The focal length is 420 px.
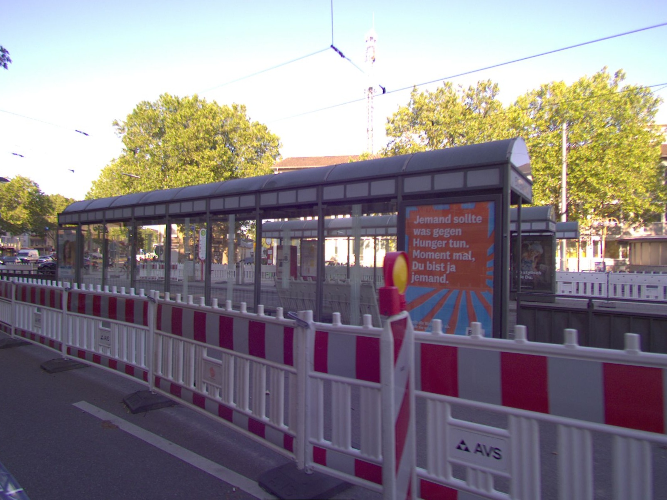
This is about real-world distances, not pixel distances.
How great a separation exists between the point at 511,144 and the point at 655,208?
39.9m

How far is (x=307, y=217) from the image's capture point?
28.8ft

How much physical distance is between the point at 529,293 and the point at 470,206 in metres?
1.20

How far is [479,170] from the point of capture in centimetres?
522

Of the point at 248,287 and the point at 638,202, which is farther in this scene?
the point at 638,202

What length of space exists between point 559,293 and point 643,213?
42.9 meters

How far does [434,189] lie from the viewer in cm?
560

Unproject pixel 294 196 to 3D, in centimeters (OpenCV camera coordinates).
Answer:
(-66, -86, 689)

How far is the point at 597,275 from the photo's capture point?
1372 cm

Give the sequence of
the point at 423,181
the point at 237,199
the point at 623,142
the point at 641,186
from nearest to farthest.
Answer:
1. the point at 423,181
2. the point at 237,199
3. the point at 623,142
4. the point at 641,186

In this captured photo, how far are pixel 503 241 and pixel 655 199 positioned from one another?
134 ft

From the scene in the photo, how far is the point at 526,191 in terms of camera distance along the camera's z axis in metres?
6.51

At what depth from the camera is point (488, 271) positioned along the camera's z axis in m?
5.14

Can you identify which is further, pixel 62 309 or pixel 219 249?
pixel 219 249

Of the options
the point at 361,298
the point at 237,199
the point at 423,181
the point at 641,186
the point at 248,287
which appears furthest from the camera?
the point at 641,186

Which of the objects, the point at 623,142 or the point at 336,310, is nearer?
the point at 336,310

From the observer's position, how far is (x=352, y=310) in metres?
6.75

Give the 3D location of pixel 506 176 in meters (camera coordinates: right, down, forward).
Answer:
(2.04, -0.84, 5.05)

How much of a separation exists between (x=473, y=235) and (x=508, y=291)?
0.77 meters

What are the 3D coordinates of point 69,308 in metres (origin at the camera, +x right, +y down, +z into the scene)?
(-3.41, 0.73, 5.20)

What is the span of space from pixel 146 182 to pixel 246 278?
97.2 ft

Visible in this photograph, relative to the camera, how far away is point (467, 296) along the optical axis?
524 cm

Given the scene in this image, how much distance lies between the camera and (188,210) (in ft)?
27.8
